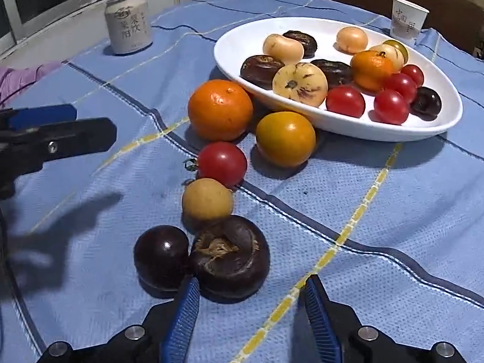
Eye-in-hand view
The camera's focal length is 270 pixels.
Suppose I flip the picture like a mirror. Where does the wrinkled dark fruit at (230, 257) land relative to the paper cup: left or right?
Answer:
right
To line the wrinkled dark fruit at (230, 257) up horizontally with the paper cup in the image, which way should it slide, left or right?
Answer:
right
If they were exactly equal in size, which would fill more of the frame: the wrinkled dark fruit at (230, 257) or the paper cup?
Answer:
the wrinkled dark fruit
